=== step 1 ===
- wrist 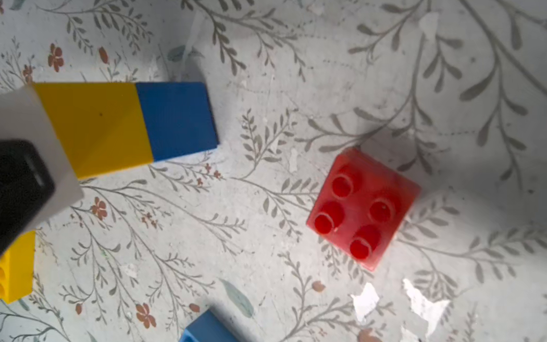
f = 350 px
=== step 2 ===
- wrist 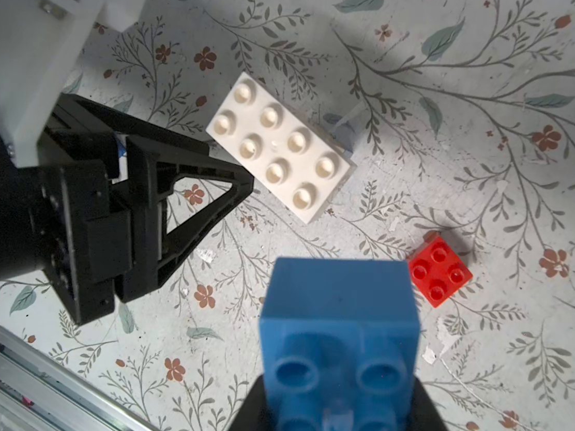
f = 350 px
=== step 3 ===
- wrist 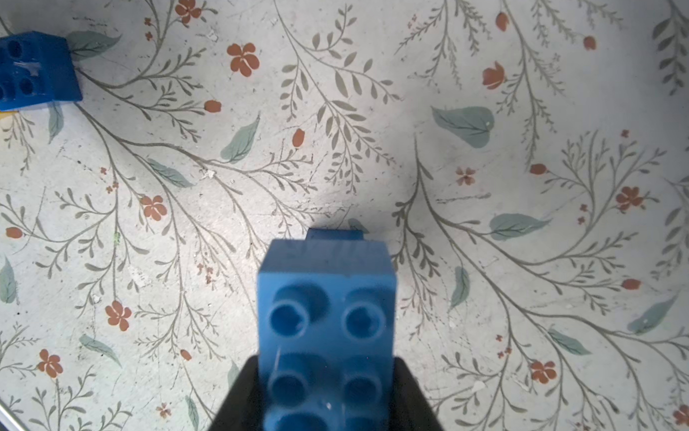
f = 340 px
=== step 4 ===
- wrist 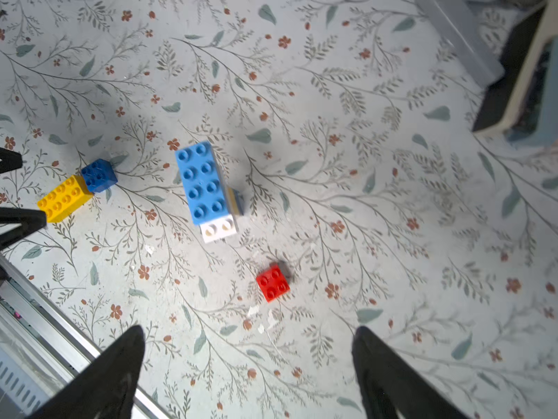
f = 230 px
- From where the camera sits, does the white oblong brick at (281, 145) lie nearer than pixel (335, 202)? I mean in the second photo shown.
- Yes.
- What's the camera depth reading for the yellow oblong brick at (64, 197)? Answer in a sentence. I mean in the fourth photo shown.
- Measured from the camera, the yellow oblong brick at (64, 197) is 28.0 cm away.
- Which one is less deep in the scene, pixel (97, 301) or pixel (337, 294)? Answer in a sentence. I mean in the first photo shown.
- The nearer to the camera, of pixel (97, 301) and pixel (337, 294), is pixel (337, 294).
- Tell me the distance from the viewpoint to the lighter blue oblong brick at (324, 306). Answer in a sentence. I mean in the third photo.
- The lighter blue oblong brick at (324, 306) lies at roughly 7.0 cm from the camera.
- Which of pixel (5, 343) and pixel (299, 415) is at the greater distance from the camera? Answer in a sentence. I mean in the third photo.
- Between pixel (5, 343) and pixel (299, 415), the one lying at greater depth is pixel (5, 343).
